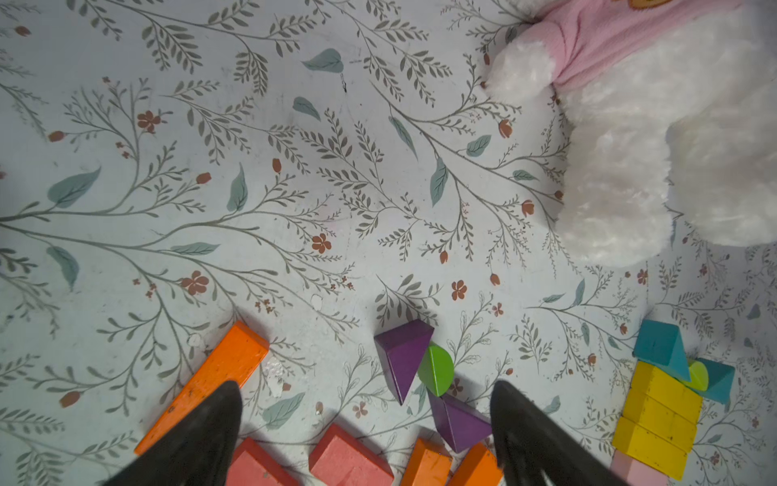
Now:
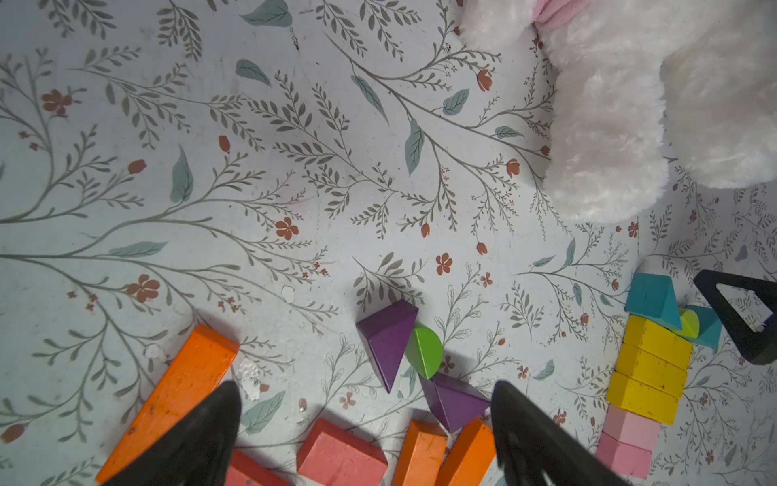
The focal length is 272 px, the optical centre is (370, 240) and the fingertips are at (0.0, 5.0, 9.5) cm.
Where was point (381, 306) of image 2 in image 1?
[398, 323]
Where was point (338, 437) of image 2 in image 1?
[350, 443]
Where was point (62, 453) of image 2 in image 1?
[106, 423]
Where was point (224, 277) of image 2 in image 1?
[263, 280]
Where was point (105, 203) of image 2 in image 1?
[173, 206]
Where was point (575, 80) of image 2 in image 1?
[588, 136]
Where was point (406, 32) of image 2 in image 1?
[439, 83]
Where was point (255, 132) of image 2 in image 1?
[303, 158]
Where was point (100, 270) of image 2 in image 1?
[161, 263]
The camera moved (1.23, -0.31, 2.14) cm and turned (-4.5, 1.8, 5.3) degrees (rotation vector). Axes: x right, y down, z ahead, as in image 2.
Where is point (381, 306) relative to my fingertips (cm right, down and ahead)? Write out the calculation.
In image 1: (398, 323)
Lens distortion: small
With the camera's turn undone = (398, 323) rotated by (4.5, -1.8, -5.3) degrees = (395, 298)
Disparity in x = 395 - 381 = 14 px
Pixels from centre = 395 - 370 = 25 px
Depth = (focal length × move right - pixels from centre × move ahead) / disparity = (272 × 1.23 - 25 × 2.14) / 14 = (334.56 - 53.5) / 14 = 281.06 / 14 = 20.1 cm
Right of the camera ≈ 0.8 cm
Down from the camera ≈ 4.6 cm
From the fingertips = (right, down, depth) - fingertips = (0.8, 4.6, 20.1) - (0.0, 5.0, 9.5) = (0.8, -0.4, 10.6) cm
Between the fingers? no
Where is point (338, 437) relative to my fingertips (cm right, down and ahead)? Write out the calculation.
In image 1: (350, 443)
Lens distortion: small
With the camera's turn undone = (350, 443) rotated by (4.5, -1.8, -5.3) degrees = (360, 413)
Disparity in y = 413 - 437 = -24 px
Pixels from centre = 413 - 240 = 173 px
Depth = (focal length × move down - pixels from centre × move ahead) / disparity = (272 × (-0.31) - 173 × 2.14) / (-24) = (-84.32 - 370.22) / (-24) = -454.54 / (-24) = 18.9 cm
Right of the camera ≈ -2.1 cm
Down from the camera ≈ 12.8 cm
From the fingertips = (right, down, depth) - fingertips = (-2.1, 12.8, 18.9) - (0.0, 5.0, 9.5) = (-2.1, 7.8, 9.4) cm
Between the fingers? no
